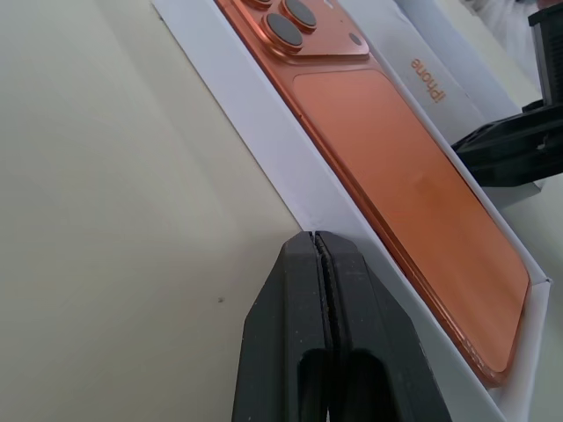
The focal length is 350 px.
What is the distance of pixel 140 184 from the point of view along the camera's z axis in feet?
0.296

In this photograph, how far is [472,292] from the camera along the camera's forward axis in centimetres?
10.5

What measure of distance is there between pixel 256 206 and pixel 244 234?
0.036 feet

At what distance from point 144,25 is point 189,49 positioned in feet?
0.062

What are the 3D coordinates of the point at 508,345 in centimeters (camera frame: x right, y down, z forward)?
(6.8, 4.0, 10.2)

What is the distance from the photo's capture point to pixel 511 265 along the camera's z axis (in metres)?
0.133

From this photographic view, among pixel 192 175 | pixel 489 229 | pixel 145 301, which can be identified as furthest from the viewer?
pixel 489 229

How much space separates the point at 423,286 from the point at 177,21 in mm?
115

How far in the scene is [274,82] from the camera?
103mm

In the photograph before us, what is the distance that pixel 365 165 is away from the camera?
0.105m

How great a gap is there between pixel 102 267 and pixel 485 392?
0.318ft

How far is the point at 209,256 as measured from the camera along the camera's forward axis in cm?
9.0

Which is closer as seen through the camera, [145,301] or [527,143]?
[145,301]

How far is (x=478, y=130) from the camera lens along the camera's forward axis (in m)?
0.174

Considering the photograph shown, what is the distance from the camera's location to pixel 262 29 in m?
0.108

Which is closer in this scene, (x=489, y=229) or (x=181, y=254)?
(x=181, y=254)

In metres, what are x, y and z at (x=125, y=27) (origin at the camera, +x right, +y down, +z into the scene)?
(-0.053, -0.063, 0.115)

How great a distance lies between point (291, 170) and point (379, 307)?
5.1cm

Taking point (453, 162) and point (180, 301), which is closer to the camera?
point (180, 301)

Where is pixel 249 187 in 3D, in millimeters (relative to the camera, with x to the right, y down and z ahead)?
(-10, -8, 106)

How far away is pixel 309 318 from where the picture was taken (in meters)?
0.060

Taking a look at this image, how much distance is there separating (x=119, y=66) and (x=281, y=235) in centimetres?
7.3

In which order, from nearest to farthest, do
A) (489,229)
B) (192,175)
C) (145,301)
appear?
(145,301), (192,175), (489,229)
